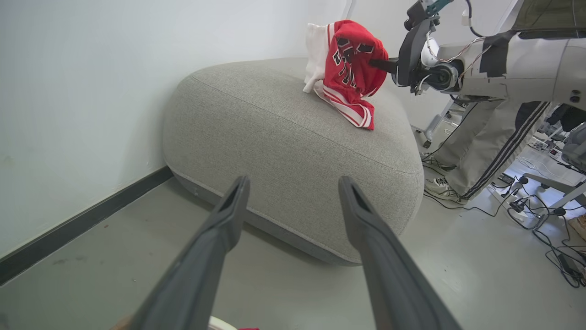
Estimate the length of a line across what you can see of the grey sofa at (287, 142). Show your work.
Actual span ≈ 54.7 cm
Edge pixels: (176, 87), (418, 208)
Span in pixels = √((418 - 176)² + (208 - 87)²) = 271 px
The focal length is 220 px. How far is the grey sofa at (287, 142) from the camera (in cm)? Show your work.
Distance = focal length × actual span / span in pixels = 220 × 54.7 / 271 = 44.4 cm
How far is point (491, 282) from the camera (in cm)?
74.7
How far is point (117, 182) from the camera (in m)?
0.472
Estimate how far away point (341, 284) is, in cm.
55.9
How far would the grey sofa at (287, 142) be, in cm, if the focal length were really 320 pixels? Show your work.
Distance = focal length × actual span / span in pixels = 320 × 54.7 / 271 = 64.6 cm
